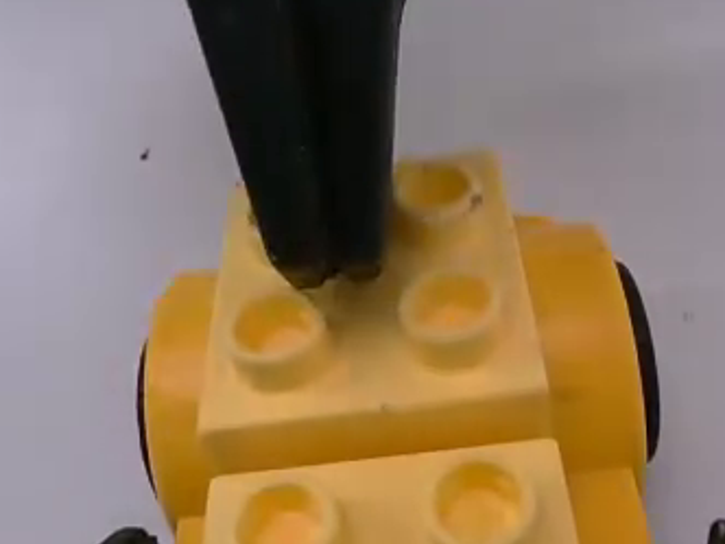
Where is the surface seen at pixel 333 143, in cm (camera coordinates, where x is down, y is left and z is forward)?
(-1.1, 0.2, 7.5)

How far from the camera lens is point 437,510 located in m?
0.073

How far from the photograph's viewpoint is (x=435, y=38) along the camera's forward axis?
7.39 inches

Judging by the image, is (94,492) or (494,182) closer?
(494,182)

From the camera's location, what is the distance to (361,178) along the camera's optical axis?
76 millimetres

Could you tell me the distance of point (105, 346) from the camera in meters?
0.146

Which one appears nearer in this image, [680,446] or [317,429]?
[317,429]

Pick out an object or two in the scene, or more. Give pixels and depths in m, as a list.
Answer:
- black wheel (643, 361): 0.103 m
- studs (453, 309): 0.087 m

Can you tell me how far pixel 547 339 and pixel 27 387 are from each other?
89 mm

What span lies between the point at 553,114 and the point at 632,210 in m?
0.029

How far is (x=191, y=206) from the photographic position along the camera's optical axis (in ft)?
0.540

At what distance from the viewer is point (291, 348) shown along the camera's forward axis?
0.272 feet

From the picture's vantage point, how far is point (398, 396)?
8.1cm

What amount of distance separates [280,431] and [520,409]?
0.023 meters

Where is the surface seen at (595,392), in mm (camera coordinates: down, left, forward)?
(13, -26, 93)

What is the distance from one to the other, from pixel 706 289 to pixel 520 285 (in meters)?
0.058

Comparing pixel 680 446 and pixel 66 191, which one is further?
pixel 66 191

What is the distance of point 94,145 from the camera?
7.19 inches
